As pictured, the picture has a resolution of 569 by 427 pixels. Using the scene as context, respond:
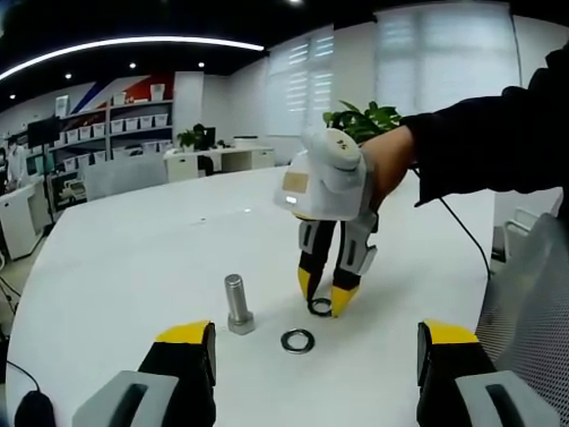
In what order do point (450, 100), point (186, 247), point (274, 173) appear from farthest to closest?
point (450, 100)
point (274, 173)
point (186, 247)

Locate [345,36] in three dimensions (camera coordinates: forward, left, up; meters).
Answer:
(2.403, -0.715, 2.302)

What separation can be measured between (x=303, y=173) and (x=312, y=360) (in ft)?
0.582

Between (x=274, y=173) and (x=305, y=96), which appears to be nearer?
(x=274, y=173)

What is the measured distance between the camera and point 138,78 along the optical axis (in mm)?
3749

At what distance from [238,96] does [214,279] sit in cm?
521.8

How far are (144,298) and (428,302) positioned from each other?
1.307ft

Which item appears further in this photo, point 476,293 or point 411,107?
point 411,107

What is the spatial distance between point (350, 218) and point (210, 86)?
5.703 m

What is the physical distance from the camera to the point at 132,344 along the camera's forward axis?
0.664 feet

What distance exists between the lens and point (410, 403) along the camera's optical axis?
0.138 meters

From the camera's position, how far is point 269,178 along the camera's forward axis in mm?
1088

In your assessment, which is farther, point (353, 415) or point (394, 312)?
point (394, 312)

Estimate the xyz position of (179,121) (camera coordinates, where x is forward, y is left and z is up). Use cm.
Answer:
(455.9, 231.3, 197.5)

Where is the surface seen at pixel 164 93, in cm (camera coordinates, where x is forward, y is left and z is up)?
(419.1, 262.3, 255.1)

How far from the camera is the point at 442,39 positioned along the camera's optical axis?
1491mm

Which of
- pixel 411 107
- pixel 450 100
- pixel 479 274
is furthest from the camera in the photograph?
pixel 411 107

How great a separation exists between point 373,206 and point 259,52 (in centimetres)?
485.7

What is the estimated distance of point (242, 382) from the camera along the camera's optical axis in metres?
0.178

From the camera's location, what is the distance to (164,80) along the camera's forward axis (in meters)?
4.108

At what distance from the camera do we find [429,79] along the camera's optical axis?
175.5 centimetres

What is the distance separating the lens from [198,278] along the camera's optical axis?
1.119 feet

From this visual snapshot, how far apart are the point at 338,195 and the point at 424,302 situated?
220 millimetres
